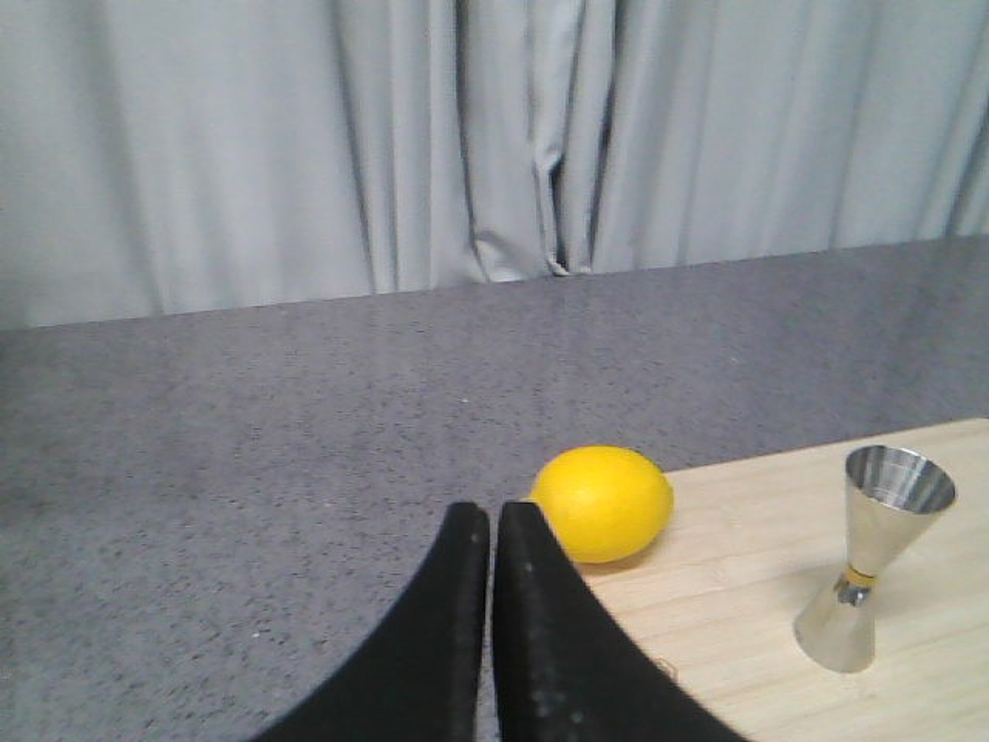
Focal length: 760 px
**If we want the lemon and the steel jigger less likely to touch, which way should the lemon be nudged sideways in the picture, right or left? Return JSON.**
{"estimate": "left"}

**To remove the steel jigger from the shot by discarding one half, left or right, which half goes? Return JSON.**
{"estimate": "right"}

